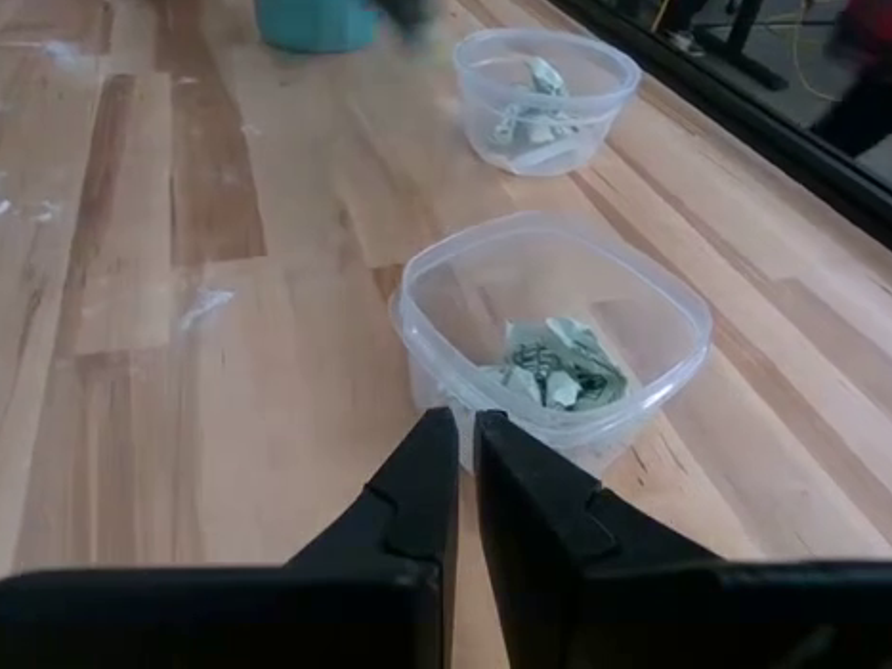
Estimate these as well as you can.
**Question:** Jaw opening for the container @ (499, 50)?
**Answer:** 89 mm

